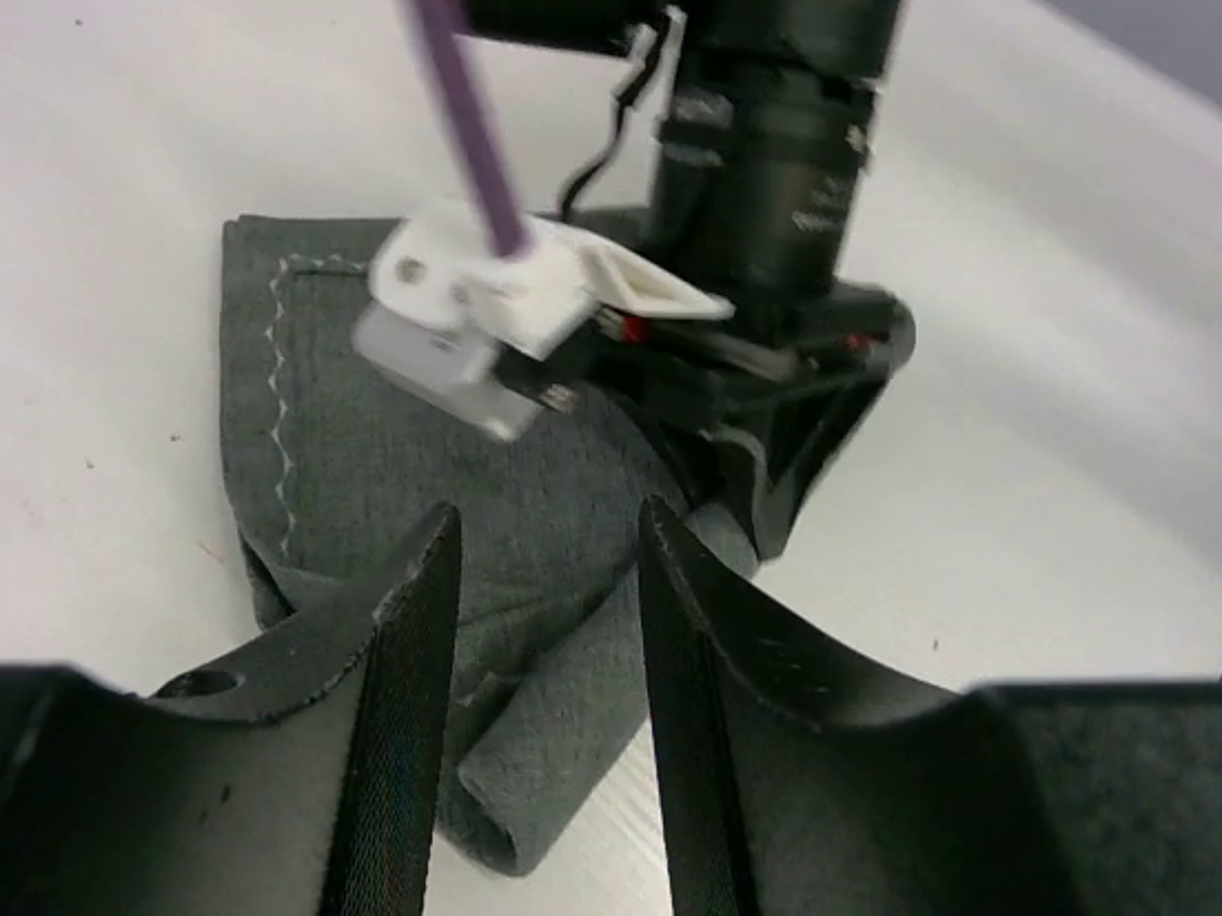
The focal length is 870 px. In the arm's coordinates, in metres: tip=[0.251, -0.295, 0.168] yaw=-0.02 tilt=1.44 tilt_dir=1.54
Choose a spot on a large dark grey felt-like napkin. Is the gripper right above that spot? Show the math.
Large dark grey felt-like napkin: at (333, 460)
Going straight down, the gripper lands at: (490, 719)
Gap right in the image ≈ -0.061 m
Gap up in the image ≈ 0.091 m
Image right, in the arm's axes = (cos(yaw), sin(yaw)) = (cos(-0.02), sin(-0.02)) = (1.000, -0.020)
Image up, in the arm's axes = (-sin(yaw), cos(yaw)) = (0.020, 1.000)
Move = gap right · image right + gap up · image up = -0.061 · (1.000, -0.020) + 0.091 · (0.020, 1.000) = (-0.059, 0.092) m
Target = tip + move = (0.251, -0.295) + (-0.059, 0.092) = (0.192, -0.203) m
Length of the move = √((-0.059)² + 0.092²) = 0.109 m
Lined up (within 0.02 m)? 0.109 ≥ 0.02, so no
